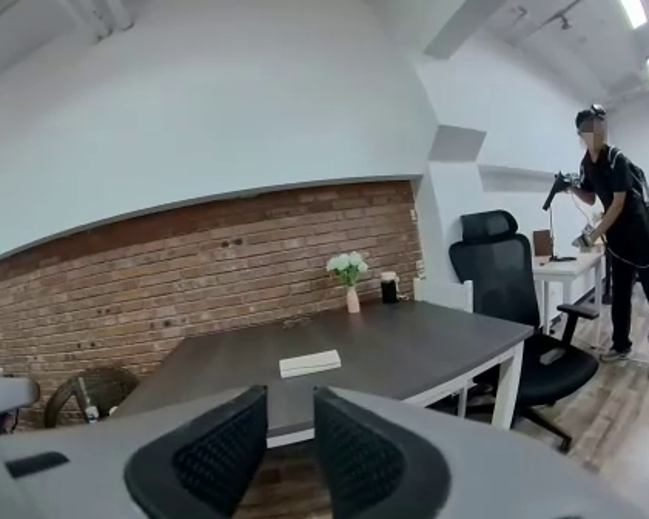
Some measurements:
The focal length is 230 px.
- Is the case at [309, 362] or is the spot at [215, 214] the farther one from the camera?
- the spot at [215, 214]
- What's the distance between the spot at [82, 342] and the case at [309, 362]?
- 52.6 inches
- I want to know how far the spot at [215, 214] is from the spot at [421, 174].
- 45.0 inches
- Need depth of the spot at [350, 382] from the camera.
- 19.9 inches
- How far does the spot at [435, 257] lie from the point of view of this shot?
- 51.1 inches
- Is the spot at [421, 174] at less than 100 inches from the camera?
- yes
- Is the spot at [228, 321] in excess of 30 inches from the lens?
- yes
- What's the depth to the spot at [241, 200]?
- 44.4 inches
